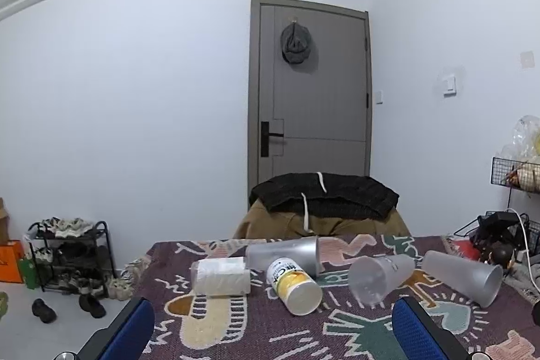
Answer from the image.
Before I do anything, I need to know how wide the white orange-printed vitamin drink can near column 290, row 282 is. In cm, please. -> 5.9 cm
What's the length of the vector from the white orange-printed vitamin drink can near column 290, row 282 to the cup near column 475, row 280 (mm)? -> 351 mm
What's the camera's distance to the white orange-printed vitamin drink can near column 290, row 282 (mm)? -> 447 mm
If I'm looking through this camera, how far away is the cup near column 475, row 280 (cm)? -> 42.1 cm
